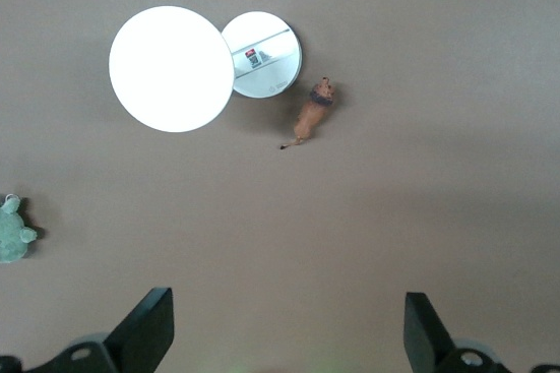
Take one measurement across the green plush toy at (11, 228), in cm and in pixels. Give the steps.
Actual size ≈ 11.4 cm
Endpoints: (11, 194), (11, 261)
Apparent size = 261 − 194 = 67 px
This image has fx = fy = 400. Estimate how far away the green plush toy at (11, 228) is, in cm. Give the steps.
Distance = focal length × actual size / apparent size = 400 × 11.4 / 67 = 68.1 cm
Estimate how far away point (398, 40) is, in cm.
56.9
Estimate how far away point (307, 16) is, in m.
0.568
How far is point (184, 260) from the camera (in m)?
0.665
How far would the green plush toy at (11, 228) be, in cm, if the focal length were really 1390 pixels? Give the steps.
Distance = focal length × actual size / apparent size = 1390 × 11.4 / 67 = 236.5 cm
